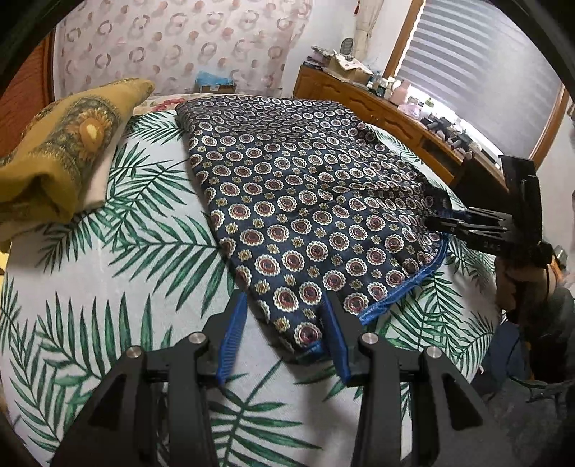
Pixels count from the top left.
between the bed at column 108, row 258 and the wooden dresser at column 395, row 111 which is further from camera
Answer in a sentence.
Of the two, the bed at column 108, row 258 and the wooden dresser at column 395, row 111, the farther is the wooden dresser.
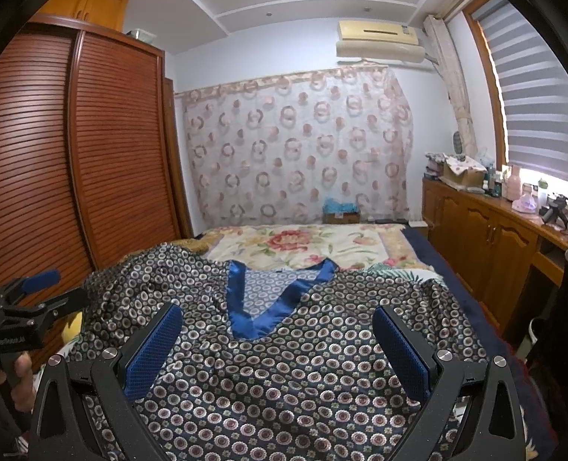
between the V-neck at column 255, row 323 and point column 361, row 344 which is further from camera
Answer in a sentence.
Of the two, the V-neck at column 255, row 323 and point column 361, row 344, the farther is the V-neck at column 255, row 323.
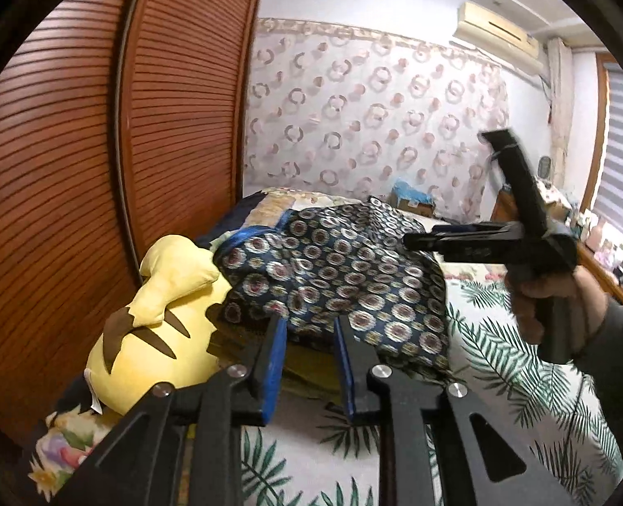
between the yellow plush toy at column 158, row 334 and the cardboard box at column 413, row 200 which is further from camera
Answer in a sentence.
Of the two, the yellow plush toy at column 158, row 334 and the cardboard box at column 413, row 200, the farther is the cardboard box.
